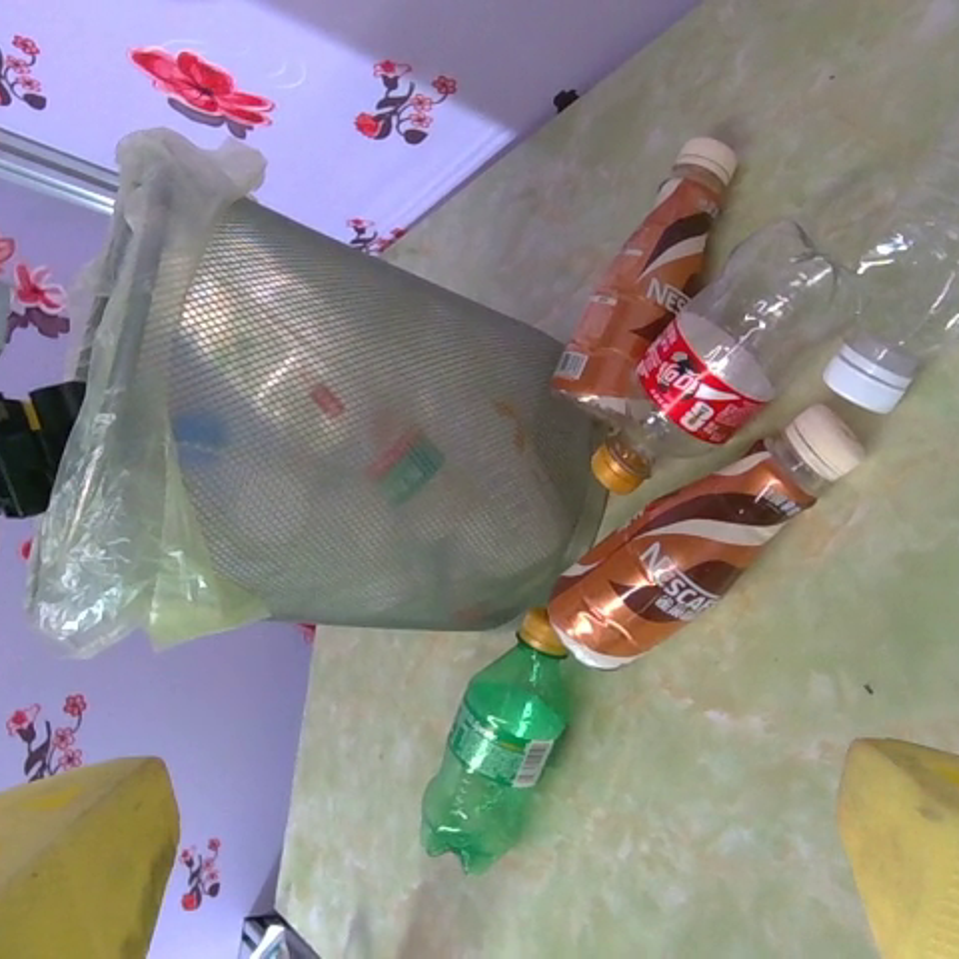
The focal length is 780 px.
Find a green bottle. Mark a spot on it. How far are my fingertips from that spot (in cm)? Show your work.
Where the fingertips would meet: pixel (505, 785), depth ~ 9.3 cm
Green bottle: pixel (514, 710), depth ~ 43.7 cm
Ahead = object depth - fingertip depth = 43.7 - 9.3 = 34.4 cm
Right of the fingertips ~ 1.1 cm
Down from the fingertips ~ 9.2 cm
Straight-line distance = sqrt(ahead**2 + right**2 + down**2) = sqrt(34.4**2 + 1.1**2 + 9.2**2) = 35.6 cm
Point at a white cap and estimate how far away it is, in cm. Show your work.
Location: (826, 444)
Opposite edges: (797, 417), (849, 469)
Size in pixels = sqrt((849 - 797)**2 + (469 - 417)**2) = 74 px
Physical size ~ 3.1 cm
Distance from the camera = focal length * physical size / size in pixels = 780 * 3.1 / 74 = 32.7 cm
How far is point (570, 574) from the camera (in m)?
0.397
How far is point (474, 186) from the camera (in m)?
0.727
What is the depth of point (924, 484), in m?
0.318
